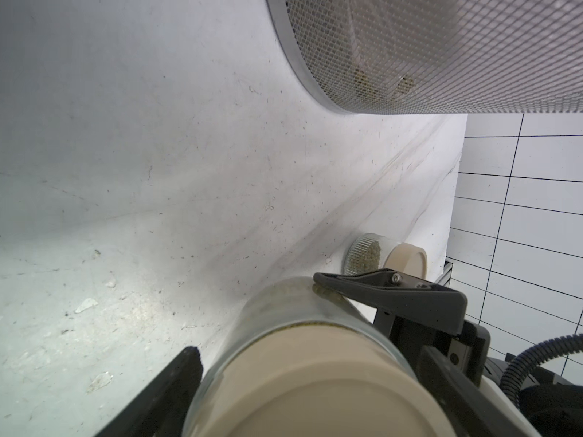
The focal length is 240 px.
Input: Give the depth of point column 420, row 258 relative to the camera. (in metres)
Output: 0.275 metres
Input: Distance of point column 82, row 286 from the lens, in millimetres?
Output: 138 millimetres
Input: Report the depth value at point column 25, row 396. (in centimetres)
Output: 13.2 centimetres
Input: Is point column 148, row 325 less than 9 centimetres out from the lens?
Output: Nope
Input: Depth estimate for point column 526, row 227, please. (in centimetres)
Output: 52.0 centimetres
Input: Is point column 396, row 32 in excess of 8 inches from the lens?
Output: Nope
